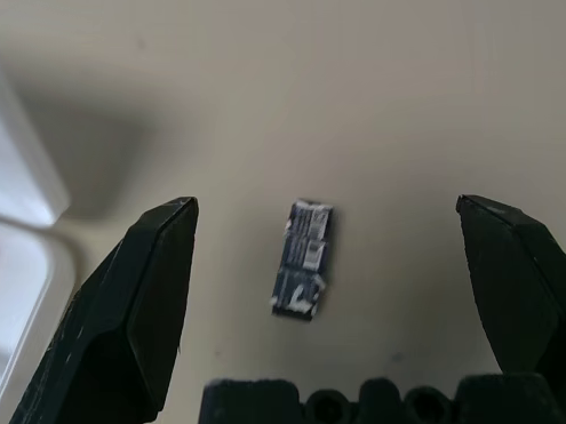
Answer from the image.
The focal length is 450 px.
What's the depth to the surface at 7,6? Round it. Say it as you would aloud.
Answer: twenty-one centimetres
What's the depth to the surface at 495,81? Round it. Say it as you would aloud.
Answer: nineteen centimetres
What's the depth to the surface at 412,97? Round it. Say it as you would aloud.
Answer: nineteen centimetres
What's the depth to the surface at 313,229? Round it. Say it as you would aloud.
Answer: seventeen centimetres
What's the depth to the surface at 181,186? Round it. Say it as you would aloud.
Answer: eighteen centimetres
